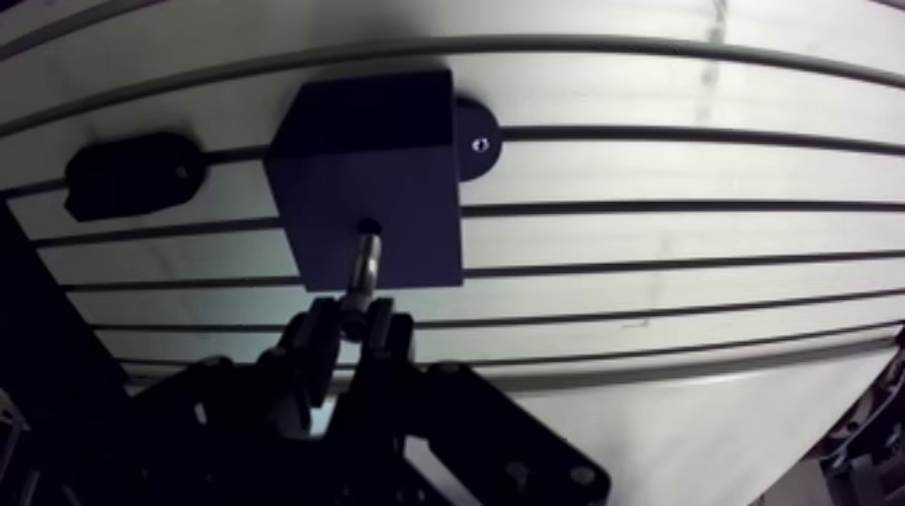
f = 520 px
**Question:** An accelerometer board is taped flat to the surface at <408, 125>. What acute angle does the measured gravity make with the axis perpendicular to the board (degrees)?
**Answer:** 89°

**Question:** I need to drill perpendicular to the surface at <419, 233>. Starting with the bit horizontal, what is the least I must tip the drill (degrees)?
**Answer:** 89°

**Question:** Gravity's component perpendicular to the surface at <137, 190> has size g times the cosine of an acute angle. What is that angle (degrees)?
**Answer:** 14°

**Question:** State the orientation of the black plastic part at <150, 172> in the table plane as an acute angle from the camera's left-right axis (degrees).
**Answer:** 1°

